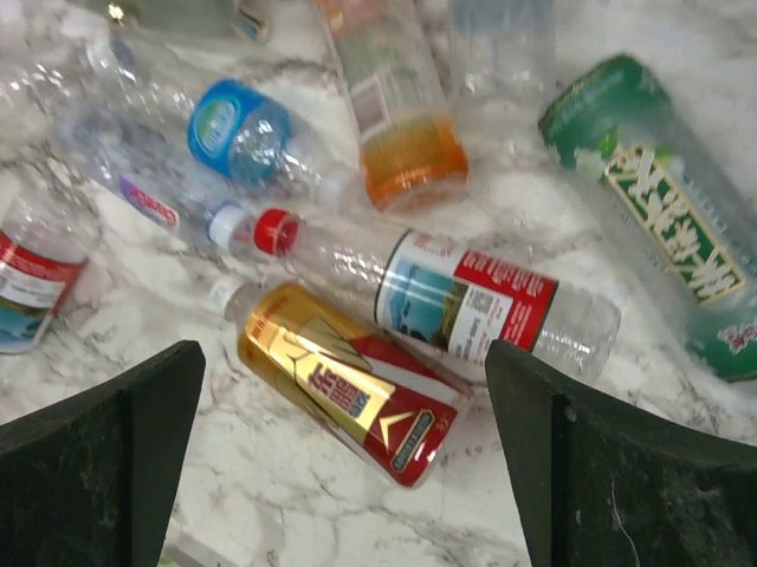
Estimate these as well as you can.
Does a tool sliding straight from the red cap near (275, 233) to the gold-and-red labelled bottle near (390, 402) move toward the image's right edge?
yes

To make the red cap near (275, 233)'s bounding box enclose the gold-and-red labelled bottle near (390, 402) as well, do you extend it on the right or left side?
right

